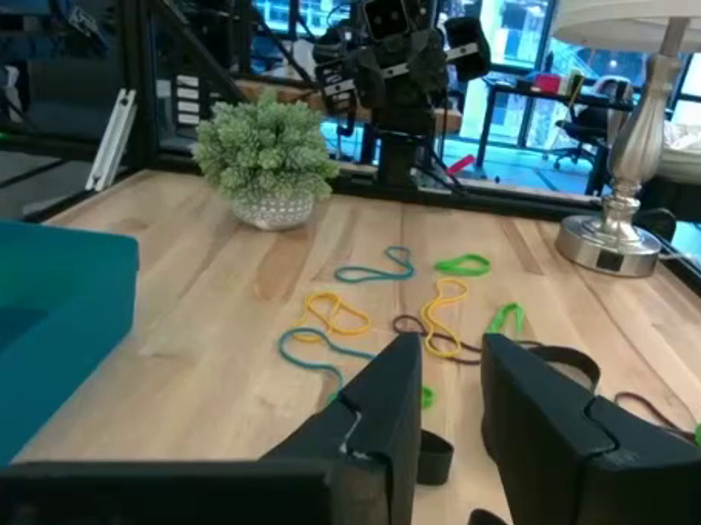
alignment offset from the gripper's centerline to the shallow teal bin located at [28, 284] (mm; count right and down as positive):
[-300, 82]
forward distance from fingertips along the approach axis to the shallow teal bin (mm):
250
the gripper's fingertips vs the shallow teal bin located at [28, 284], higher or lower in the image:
lower
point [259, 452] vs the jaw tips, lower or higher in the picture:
lower
